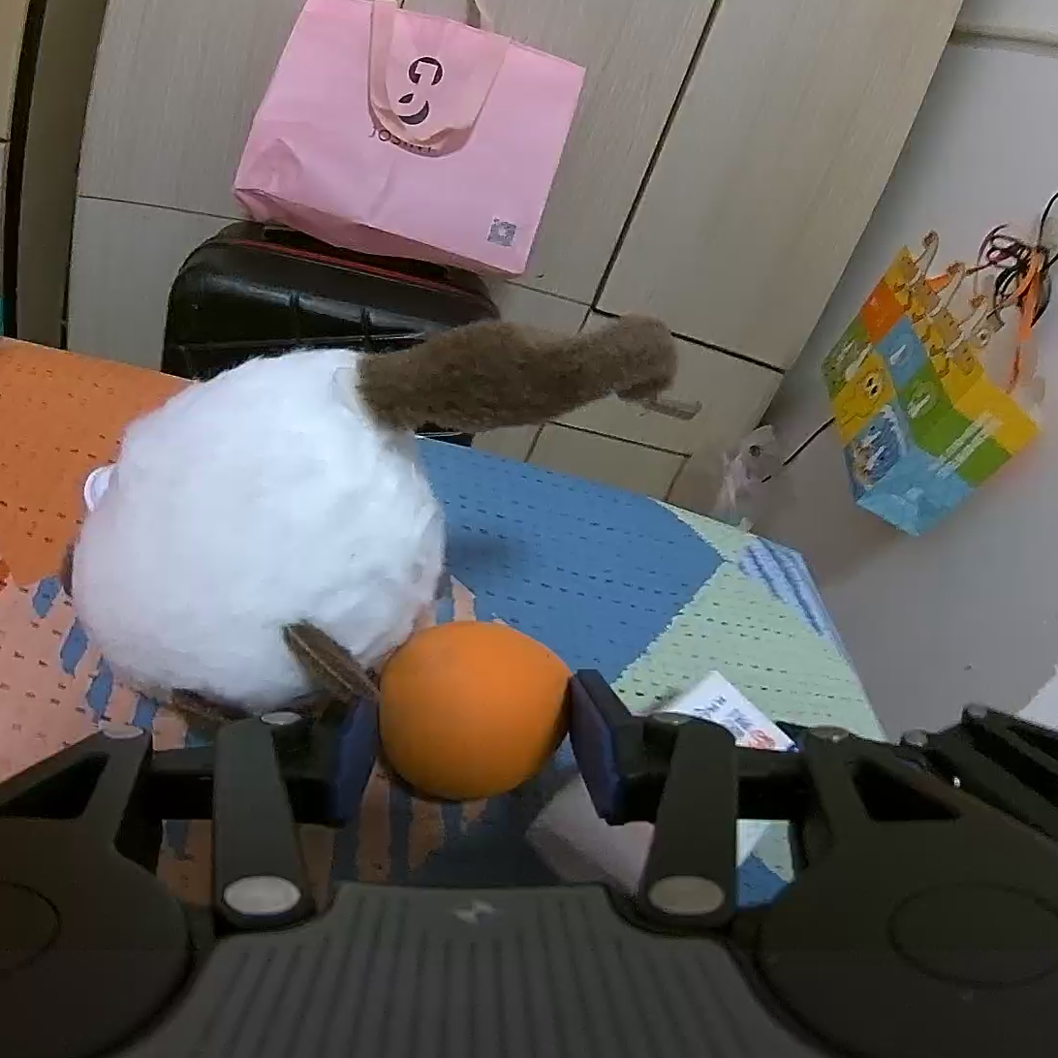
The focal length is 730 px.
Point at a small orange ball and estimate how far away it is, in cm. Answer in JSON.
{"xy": [477, 710], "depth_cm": 13.8}
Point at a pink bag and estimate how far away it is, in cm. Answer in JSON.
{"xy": [414, 124], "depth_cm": 65.3}
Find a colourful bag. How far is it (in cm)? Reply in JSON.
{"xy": [927, 405], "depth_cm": 59.6}
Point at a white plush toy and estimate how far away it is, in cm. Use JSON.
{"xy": [268, 541], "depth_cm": 12.3}
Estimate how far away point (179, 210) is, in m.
0.785
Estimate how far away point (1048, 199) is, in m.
0.553
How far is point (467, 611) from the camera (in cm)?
21.5
